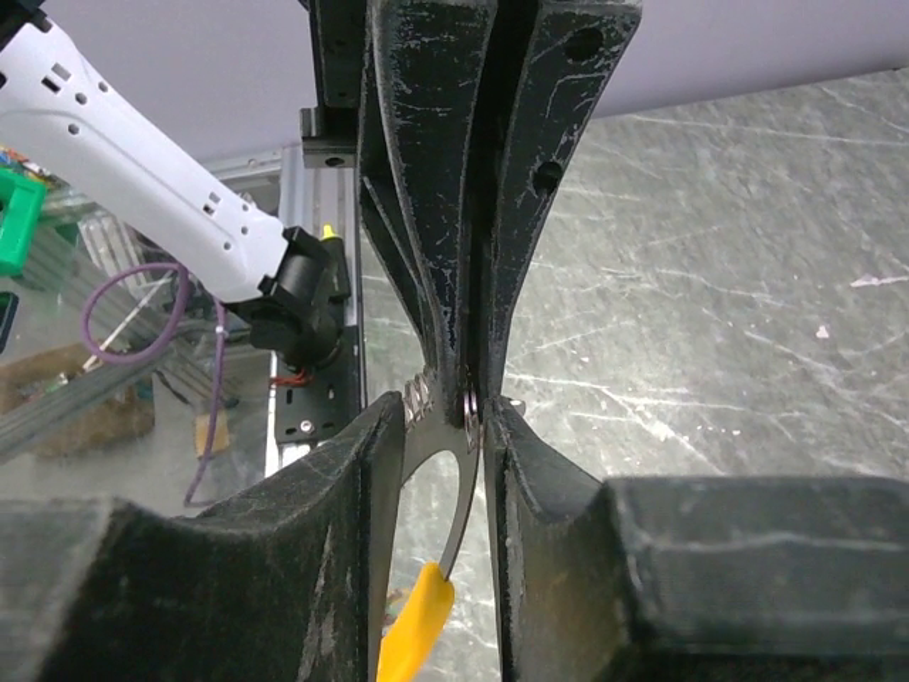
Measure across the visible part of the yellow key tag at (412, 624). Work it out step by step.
Physical size ≈ 1.2 cm
Endpoints: (398, 617), (436, 638)
Size in pixels = √((436 - 398)² + (638 - 617)²) = 43 px
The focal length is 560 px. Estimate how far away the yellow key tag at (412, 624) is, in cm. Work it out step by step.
Depth = focal length · physical size / size in pixels = 560 · 1.2 / 43 = 15.6 cm
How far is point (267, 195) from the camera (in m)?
0.685
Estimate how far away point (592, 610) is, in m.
0.044
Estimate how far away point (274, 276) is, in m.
0.425
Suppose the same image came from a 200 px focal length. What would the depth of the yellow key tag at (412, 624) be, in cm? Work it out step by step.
Depth = focal length · physical size / size in pixels = 200 · 1.2 / 43 = 5.6 cm
